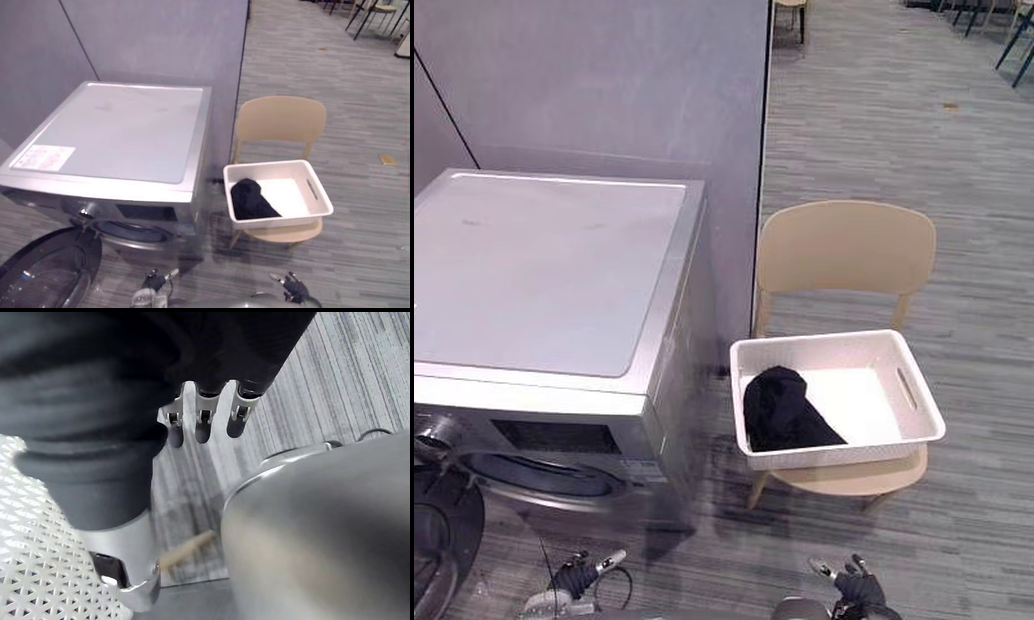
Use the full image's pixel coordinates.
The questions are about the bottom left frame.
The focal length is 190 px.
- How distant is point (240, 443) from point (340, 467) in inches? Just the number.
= 18.4
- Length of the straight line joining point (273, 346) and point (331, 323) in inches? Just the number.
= 25.2
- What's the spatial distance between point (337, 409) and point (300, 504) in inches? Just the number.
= 19.8
